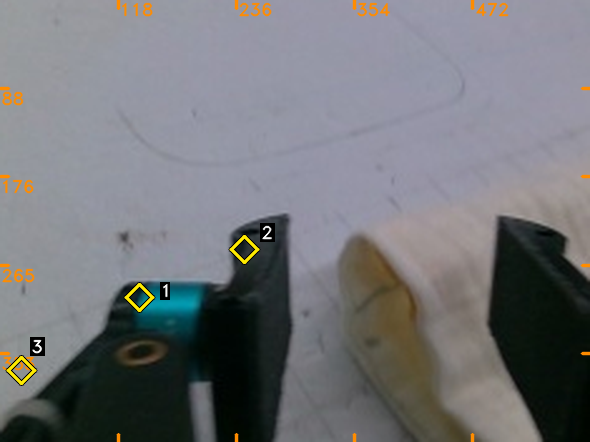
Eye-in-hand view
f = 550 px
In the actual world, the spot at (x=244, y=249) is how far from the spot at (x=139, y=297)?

1.9 cm.

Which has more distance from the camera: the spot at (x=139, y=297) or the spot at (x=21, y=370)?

The spot at (x=21, y=370).

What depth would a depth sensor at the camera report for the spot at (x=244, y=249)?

9.0 cm.

